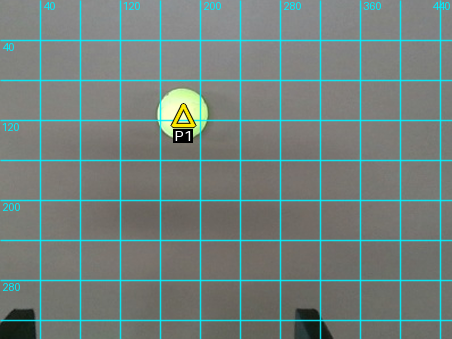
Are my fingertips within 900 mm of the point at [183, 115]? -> yes
